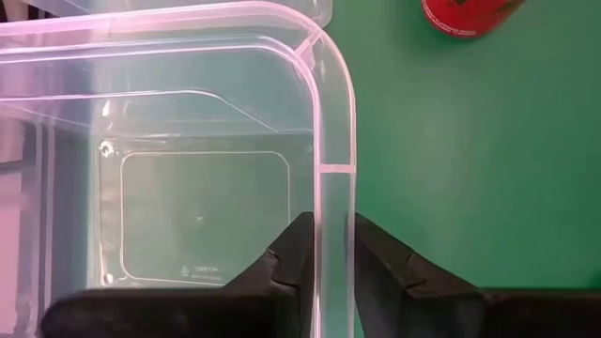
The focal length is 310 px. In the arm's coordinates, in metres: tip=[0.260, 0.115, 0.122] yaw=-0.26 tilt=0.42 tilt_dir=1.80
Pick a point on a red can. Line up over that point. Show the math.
Red can: pixel (464, 18)
Where the gripper would land: (331, 225)
Gap right in the picture: about 0.072 m
Gap up in the picture: about 0.117 m
Picture right, in the arm's axes = (cos(yaw), sin(yaw)) = (cos(-0.26), sin(-0.26)) = (0.966, -0.257)
Picture up, in the arm's axes = (-sin(yaw), cos(yaw)) = (0.257, 0.966)
Move = gap right * picture right + gap up * picture up = 0.072 * (0.966, -0.257) + 0.117 * (0.257, 0.966) = (0.100, 0.095) m
Goal = tip + move = (0.260, 0.115) + (0.100, 0.095) = (0.360, 0.210) m
Length of the move = sqrt(0.100^2 + 0.095^2) = 0.138 m
Already lined up (within 0.02 m)? 0.138 >= 0.02, so no
